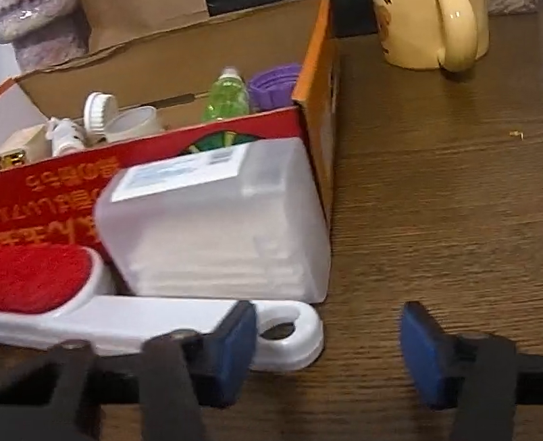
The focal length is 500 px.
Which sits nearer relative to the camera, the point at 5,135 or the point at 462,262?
the point at 462,262

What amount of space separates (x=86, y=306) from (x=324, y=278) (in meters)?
0.104

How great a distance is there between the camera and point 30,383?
8.1cm

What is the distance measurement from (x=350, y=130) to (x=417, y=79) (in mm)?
87

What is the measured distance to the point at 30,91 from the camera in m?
0.459

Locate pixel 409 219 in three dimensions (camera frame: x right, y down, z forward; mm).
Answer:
(66, 0, 235)

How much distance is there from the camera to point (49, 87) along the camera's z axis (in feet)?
1.492

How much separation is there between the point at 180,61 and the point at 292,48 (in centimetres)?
10.0

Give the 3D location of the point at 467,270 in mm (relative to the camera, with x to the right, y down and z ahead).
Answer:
(81, 21, 198)

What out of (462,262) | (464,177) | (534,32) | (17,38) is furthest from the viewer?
(17,38)

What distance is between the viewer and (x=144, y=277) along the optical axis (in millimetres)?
207

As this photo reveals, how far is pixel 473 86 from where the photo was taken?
0.330m

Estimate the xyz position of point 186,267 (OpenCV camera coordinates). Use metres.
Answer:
(-0.034, 0.019, 0.200)

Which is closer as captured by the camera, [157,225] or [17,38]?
[157,225]

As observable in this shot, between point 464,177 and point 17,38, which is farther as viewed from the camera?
point 17,38

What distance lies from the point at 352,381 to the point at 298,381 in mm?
20

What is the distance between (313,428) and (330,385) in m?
0.018

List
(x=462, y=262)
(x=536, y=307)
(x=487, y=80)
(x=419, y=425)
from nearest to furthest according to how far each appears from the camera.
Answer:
(x=419, y=425) < (x=536, y=307) < (x=462, y=262) < (x=487, y=80)

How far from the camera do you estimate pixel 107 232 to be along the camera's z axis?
0.196 metres

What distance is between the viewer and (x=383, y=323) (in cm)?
18.9

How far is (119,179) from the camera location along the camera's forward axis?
203mm

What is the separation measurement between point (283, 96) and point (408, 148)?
4.38 inches

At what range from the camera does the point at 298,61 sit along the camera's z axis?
40.6 centimetres
